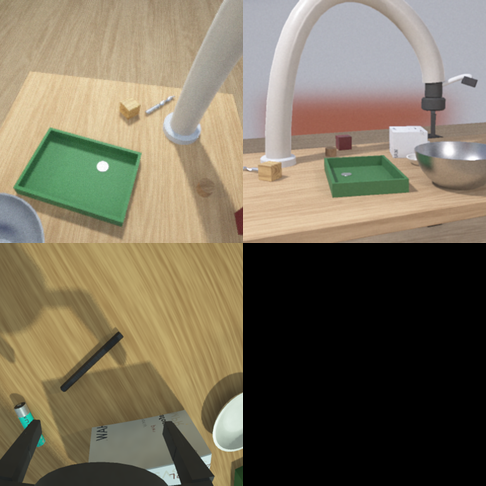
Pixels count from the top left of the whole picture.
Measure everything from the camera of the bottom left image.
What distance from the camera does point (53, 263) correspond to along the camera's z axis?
0.170 m

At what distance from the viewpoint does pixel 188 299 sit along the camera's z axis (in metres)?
0.188

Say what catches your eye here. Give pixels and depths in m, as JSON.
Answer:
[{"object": "box", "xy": [146, 444], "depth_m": 0.181}, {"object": "battery", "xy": [26, 418], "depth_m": 0.200}, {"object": "bowl", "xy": [241, 420], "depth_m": 0.230}]

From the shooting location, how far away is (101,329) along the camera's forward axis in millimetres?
191

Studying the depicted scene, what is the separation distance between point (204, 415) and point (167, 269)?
157 mm

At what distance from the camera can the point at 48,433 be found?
0.727ft

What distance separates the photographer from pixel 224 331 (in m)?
0.199

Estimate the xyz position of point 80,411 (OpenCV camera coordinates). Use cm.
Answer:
(-4.2, 4.8, 21.5)

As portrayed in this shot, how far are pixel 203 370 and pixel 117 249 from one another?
14.1 cm

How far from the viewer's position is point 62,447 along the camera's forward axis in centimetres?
22.9

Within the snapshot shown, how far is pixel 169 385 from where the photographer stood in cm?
21.2

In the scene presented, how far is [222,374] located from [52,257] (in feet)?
0.662

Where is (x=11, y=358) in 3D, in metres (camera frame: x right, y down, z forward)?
(-0.107, -0.006, 0.193)

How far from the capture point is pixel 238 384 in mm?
219
